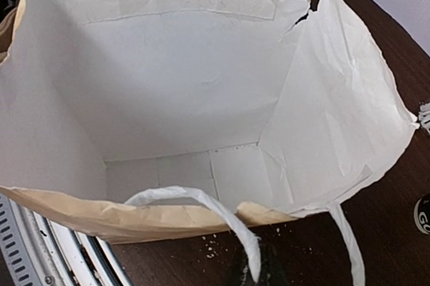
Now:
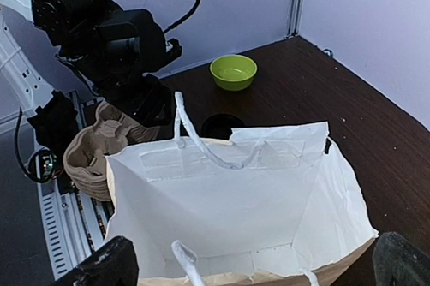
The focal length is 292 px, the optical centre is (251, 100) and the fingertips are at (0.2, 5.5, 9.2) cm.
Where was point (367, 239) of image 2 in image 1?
[395, 132]
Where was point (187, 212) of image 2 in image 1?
[125, 83]
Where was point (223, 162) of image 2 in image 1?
out of view
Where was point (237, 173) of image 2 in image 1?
[191, 17]
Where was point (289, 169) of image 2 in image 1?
[261, 22]
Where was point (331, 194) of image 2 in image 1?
[320, 70]
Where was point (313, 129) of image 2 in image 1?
out of view
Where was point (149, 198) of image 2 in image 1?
[74, 51]
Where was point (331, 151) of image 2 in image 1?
[322, 5]
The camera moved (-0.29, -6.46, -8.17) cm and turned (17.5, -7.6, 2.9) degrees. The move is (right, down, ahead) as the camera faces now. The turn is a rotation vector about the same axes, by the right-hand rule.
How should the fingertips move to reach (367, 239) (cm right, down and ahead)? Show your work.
In image 1: (395, 132)
Lens distortion: too large to triangulate
Depth ≈ 19.0 cm
Right of the camera ≈ 8.7 cm
Down from the camera ≈ 10.5 cm
From the fingertips = (right, down, depth) − fingertips = (8.7, 10.5, 19.0) − (0.2, 5.5, 9.2) = (8.5, 5.0, 9.8) cm
Is that point where the fingertips would close? no
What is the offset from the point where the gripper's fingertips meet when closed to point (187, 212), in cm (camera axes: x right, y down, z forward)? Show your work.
In image 1: (125, 83)
Lens distortion: too large to triangulate
Depth ≈ 31.2 cm
Right of the camera ≈ -7.4 cm
Down from the camera ≈ 12.9 cm
From the fingertips = (right, down, depth) − fingertips = (-7.4, 12.9, 31.2) − (0.2, 5.5, 9.2) = (-7.6, 7.4, 22.0) cm
Is that point where the fingertips would close? no
